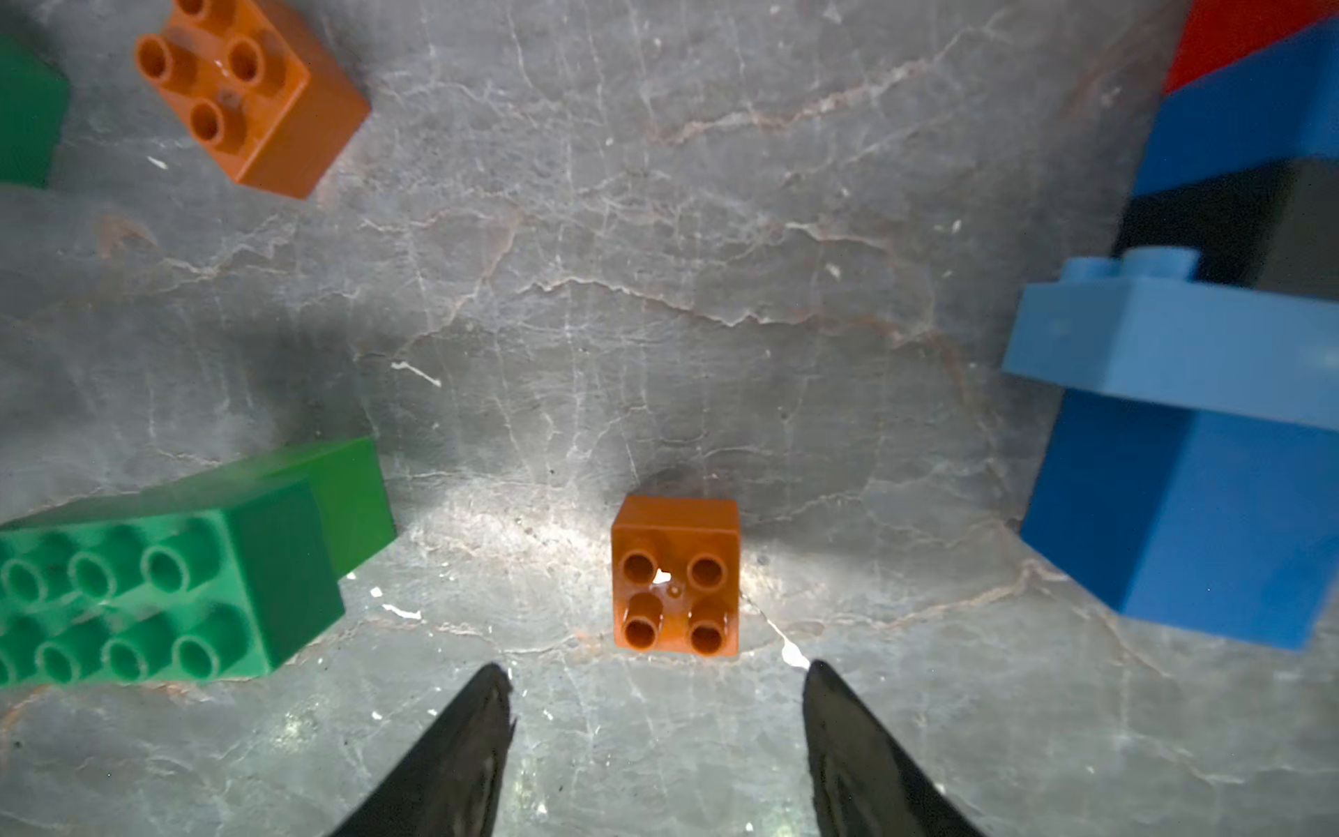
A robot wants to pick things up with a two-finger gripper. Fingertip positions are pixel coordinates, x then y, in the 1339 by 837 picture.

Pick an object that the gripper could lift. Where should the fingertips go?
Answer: [[589, 554], [778, 560]]

